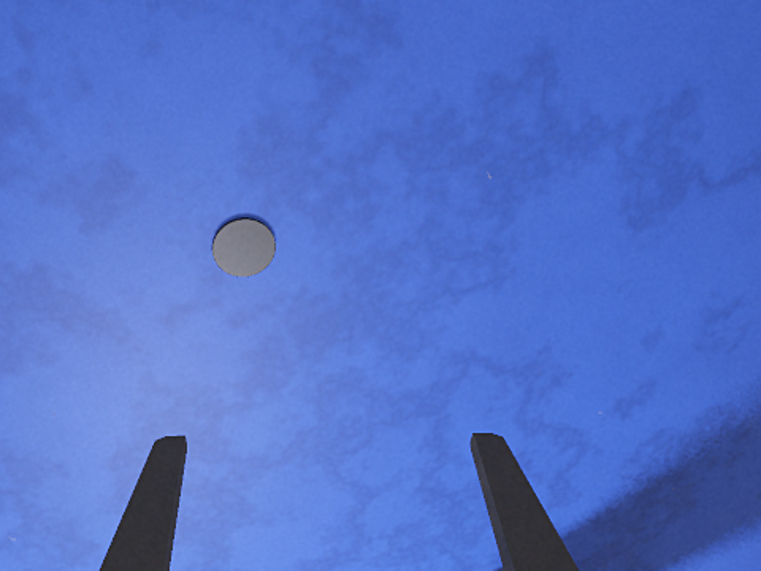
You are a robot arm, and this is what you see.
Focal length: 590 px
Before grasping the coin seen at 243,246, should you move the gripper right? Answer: nope
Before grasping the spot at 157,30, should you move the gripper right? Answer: nope
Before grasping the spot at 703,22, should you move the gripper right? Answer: yep
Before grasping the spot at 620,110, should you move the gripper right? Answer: yep
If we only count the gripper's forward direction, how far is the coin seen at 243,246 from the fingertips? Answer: About 9.9 centimeters.
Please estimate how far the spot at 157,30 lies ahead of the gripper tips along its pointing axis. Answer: Roughly 11.1 centimeters ahead of the tips.
